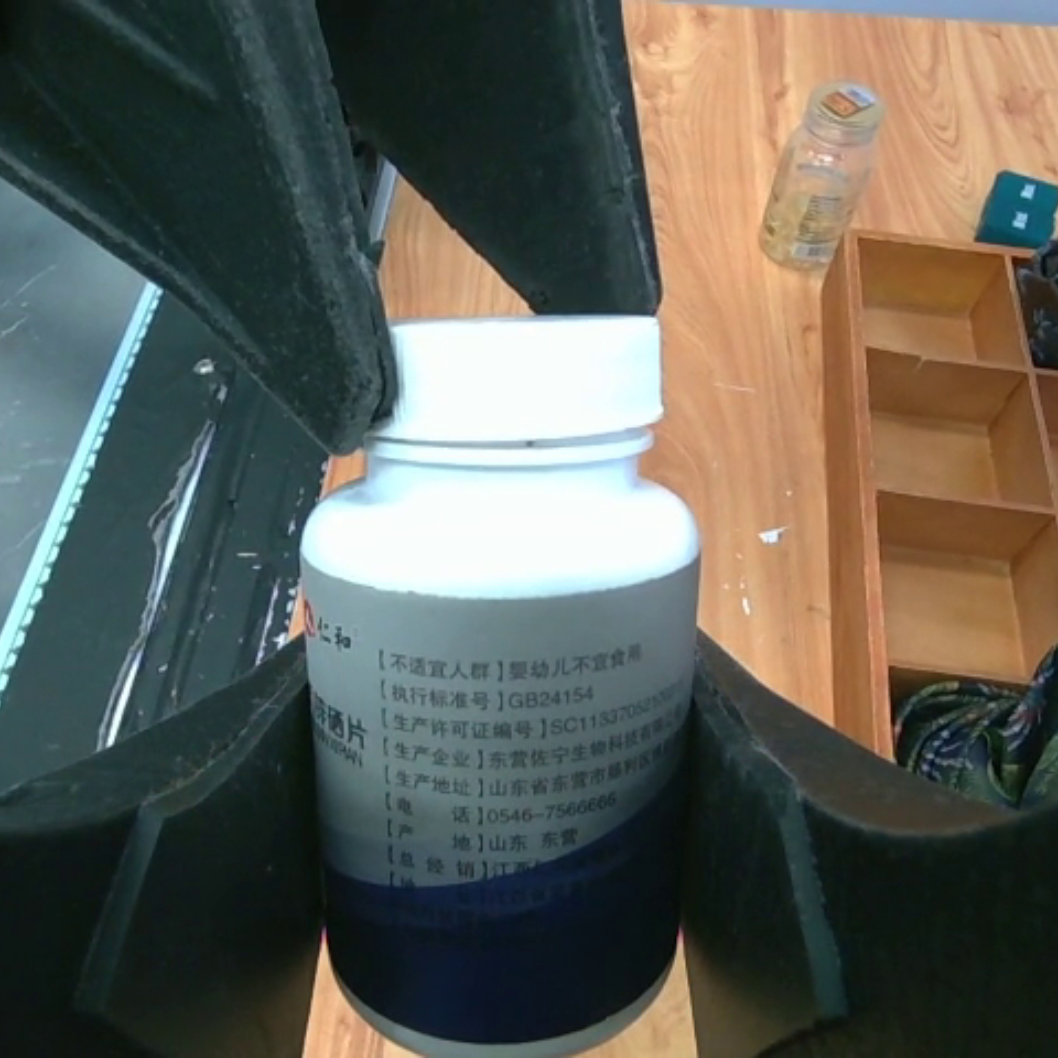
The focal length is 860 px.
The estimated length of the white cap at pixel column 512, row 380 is three centimetres.
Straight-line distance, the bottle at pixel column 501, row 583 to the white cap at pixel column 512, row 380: two centimetres.
